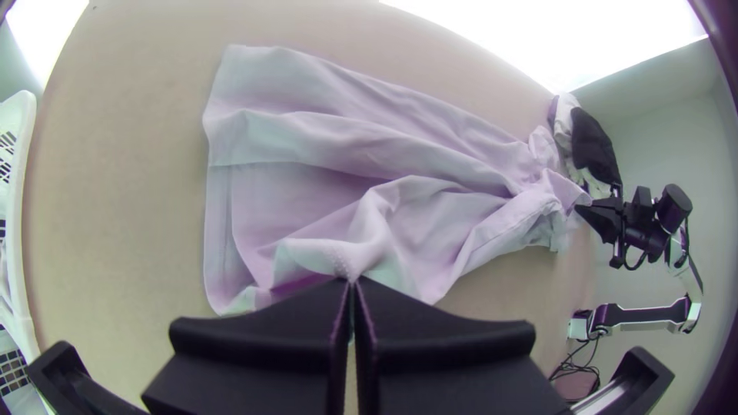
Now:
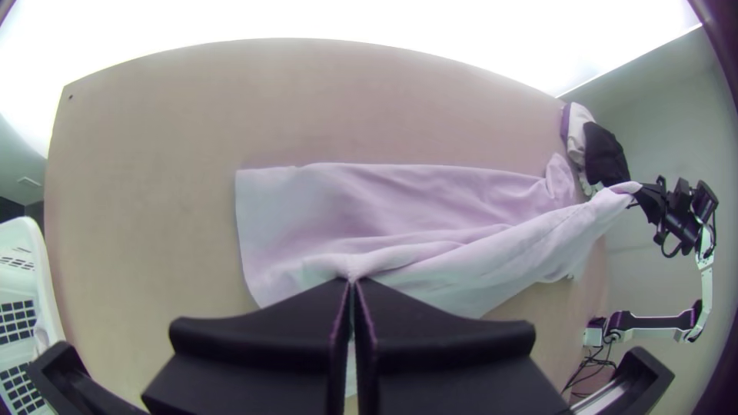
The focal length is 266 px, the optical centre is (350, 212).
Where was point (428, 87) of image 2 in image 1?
[415, 31]
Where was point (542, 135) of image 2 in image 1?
[528, 110]
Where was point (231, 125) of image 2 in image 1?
[230, 17]
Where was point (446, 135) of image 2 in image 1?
[426, 69]
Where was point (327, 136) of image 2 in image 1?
[313, 38]
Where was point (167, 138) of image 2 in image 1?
[174, 20]
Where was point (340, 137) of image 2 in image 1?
[324, 41]
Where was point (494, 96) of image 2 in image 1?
[481, 60]
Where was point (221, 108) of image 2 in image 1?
[225, 5]
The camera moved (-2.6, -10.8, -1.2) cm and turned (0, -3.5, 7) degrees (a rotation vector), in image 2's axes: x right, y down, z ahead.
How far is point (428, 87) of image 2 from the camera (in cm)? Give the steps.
Match in image 1: (415, 31)
Lens distortion: too large to triangulate
Depth by eye ≈ 32.7 cm
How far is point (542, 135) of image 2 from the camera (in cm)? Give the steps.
Match in image 1: (528, 110)
Lens distortion: too large to triangulate
Depth by eye ≈ 45.2 cm
